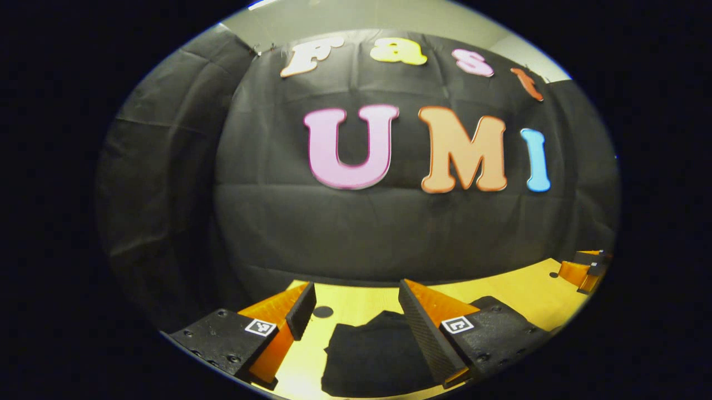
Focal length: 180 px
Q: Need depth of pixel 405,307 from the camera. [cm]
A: roughly 11.6 cm
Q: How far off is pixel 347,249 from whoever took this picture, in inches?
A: roughly 20.9 in
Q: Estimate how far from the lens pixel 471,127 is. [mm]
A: roughly 424 mm
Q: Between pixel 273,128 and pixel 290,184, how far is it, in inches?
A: roughly 10.1 in
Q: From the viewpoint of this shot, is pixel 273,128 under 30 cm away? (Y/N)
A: N
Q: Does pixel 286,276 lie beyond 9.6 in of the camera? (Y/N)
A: Y
